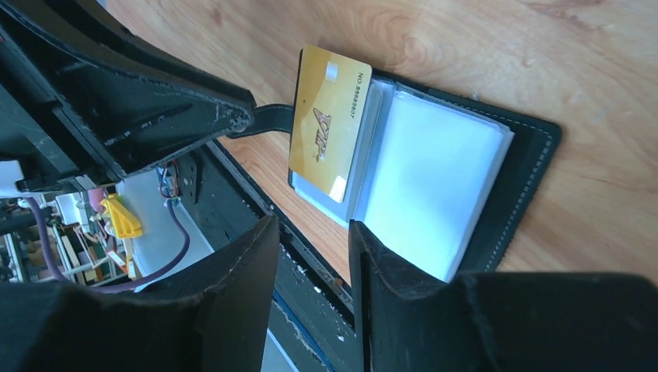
Question: Is the yellow-orange credit card found to the left or right of the card holder at 538,133 in this wrist-cam image?
Answer: left

Question: If someone dragged the yellow-orange credit card to the card holder at 538,133, would that drag bring the object closer to the camera or farther from it?
Answer: closer

Question: Which vertical direction in the frame gets the yellow-orange credit card over to the card holder at 538,133?
Answer: down

